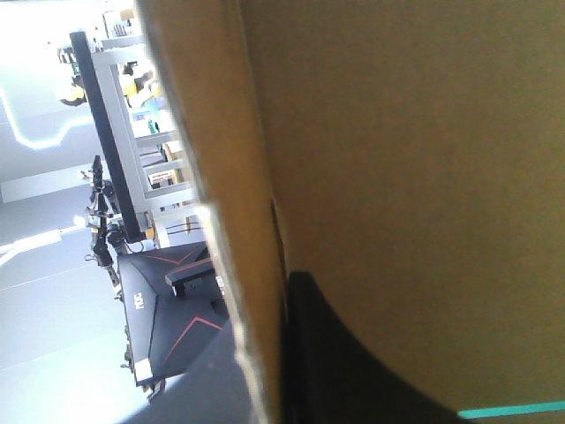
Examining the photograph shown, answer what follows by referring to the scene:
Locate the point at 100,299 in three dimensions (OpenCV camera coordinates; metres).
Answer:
(-1.531, 0.940, 3.770)

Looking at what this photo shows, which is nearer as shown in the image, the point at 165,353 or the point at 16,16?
the point at 165,353

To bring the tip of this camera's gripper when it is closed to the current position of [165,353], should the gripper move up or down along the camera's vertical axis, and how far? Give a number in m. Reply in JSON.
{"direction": "down", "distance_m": 0.560}

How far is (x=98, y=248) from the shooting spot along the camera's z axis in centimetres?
266.0

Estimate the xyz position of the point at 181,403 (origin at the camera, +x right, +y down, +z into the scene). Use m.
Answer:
(-0.014, 0.030, 0.063)

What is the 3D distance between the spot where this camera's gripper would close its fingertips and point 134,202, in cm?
237.5

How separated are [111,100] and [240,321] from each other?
2.228 m

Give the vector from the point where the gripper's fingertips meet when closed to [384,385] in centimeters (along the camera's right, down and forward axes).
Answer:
(1.5, -0.2, -5.3)

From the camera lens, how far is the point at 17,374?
324.3 centimetres

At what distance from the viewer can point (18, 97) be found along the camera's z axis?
3.937m

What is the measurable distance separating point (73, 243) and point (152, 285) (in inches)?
107.77

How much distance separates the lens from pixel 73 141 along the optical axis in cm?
428.5

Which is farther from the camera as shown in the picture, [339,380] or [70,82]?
[70,82]

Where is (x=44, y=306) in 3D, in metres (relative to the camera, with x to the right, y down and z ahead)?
(-1.964, 0.980, 3.698)

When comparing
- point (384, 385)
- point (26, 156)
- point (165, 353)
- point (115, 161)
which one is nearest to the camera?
point (384, 385)

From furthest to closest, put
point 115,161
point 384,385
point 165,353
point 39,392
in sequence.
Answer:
1. point 39,392
2. point 115,161
3. point 165,353
4. point 384,385

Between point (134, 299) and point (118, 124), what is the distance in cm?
85.7

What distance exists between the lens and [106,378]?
3.223m

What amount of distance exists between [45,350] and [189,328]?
235.6cm

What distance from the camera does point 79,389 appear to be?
3.154m

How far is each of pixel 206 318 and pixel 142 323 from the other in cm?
26.6

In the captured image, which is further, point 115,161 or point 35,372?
point 35,372

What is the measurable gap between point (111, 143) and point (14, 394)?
218.4 cm

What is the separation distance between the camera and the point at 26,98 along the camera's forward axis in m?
3.960

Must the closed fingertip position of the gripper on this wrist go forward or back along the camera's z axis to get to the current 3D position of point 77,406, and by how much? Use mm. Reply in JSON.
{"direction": "forward", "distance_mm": 2934}

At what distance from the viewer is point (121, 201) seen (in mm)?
2349

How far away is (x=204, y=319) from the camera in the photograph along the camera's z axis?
1698 millimetres
